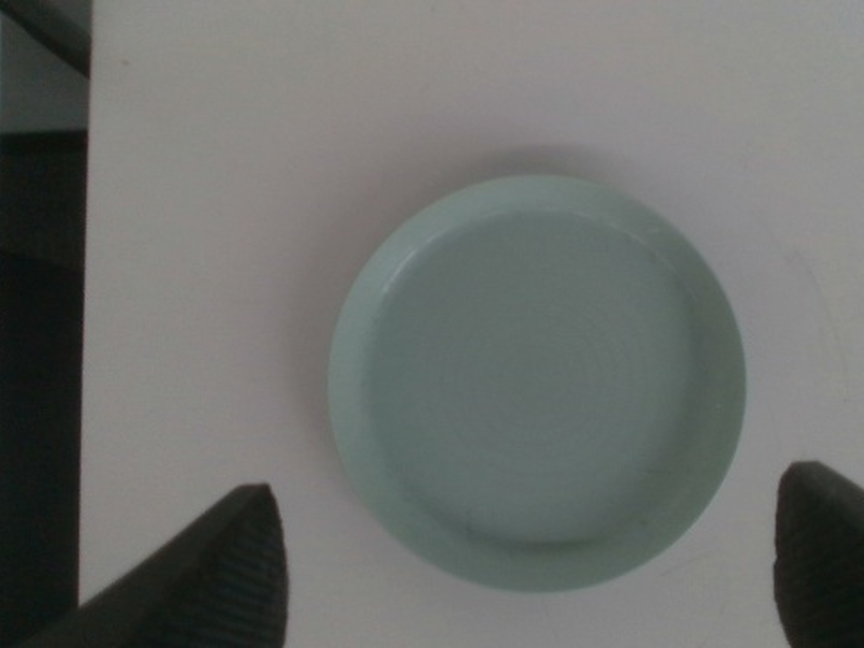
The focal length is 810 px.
- The green bowl less wide than 8 centimetres?
Options: Yes | No
- No
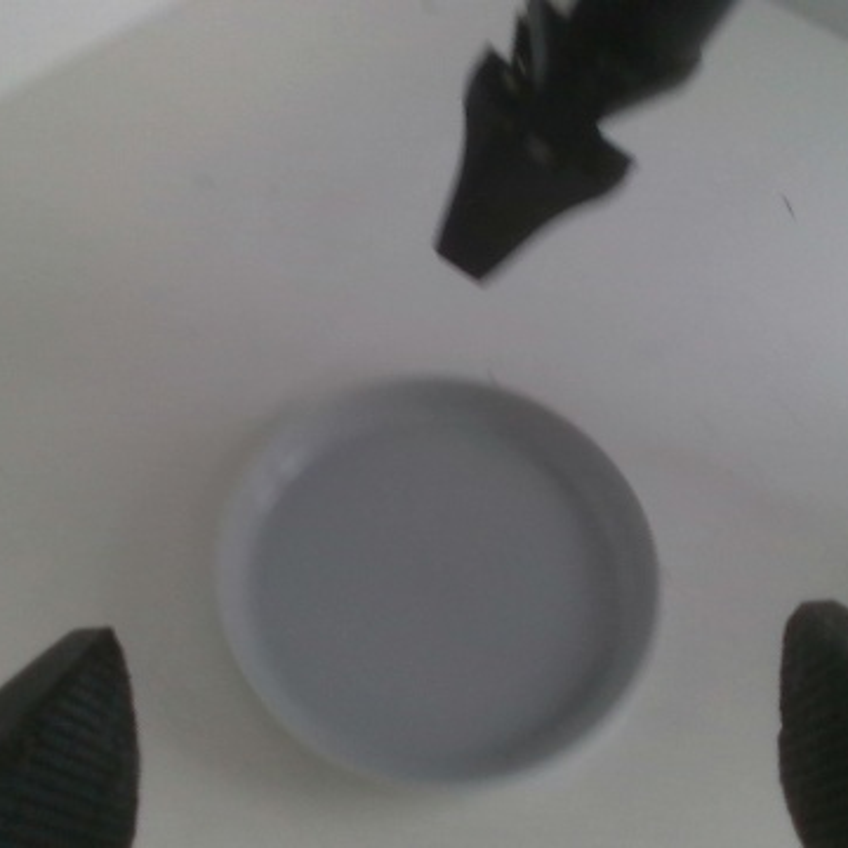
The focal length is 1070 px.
- The bowl less wide than 10 centimetres?
Options: No | Yes
- No
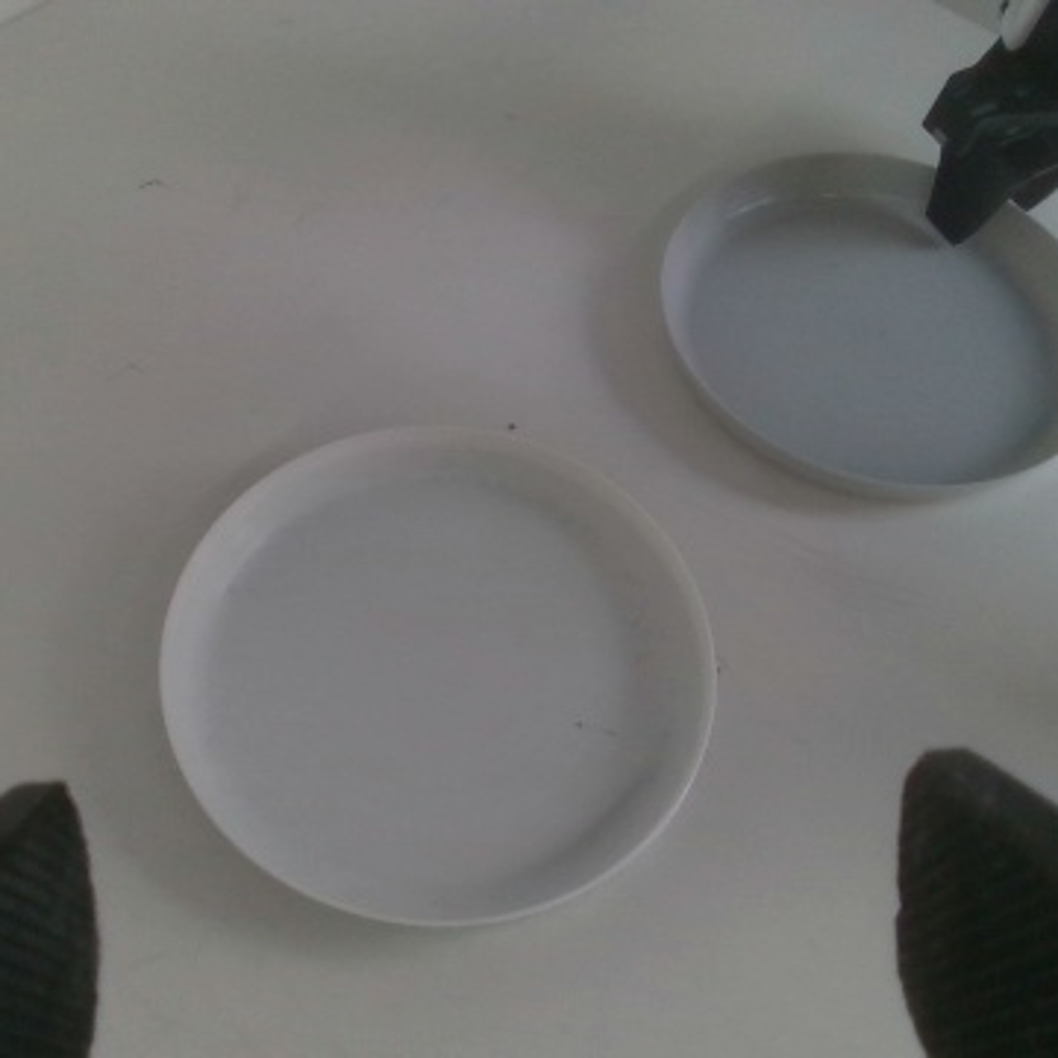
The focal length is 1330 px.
- The white bowl seen at 439,674 less wide than 50 centimetres?
Options: Yes | No
- Yes
